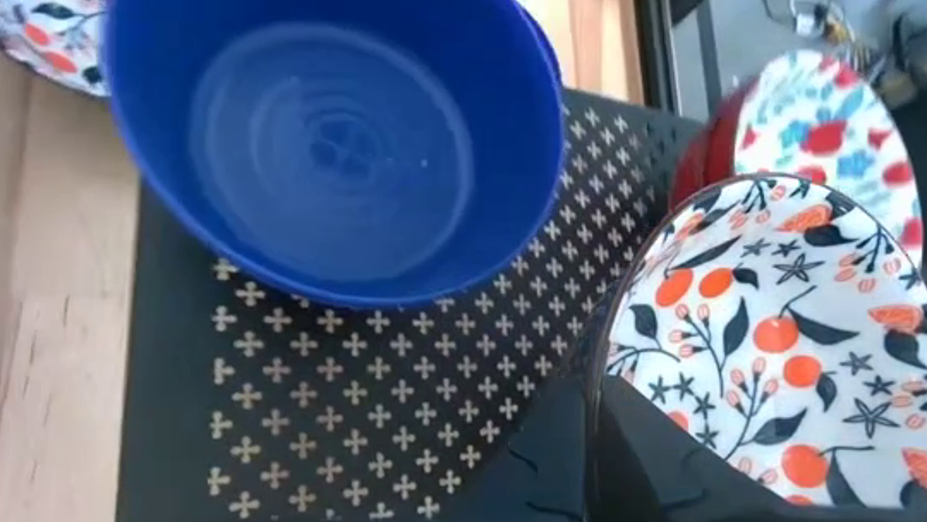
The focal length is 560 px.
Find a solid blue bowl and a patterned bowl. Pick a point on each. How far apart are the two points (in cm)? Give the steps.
Solid blue bowl: pixel (340, 121), depth ≈ 19.2 cm
Patterned bowl: pixel (817, 127), depth ≈ 24.3 cm
Gap in the image plane ≈ 19.2 cm
Depth gap = 24.3 - 19.2 = 5.1 cm
Total distance = √(gap in the image plane² + depth gap²) = √(19.2² + 5.1²) = 19.9 cm
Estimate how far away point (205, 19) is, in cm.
15.9
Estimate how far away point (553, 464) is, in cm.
6.9
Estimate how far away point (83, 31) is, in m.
0.272
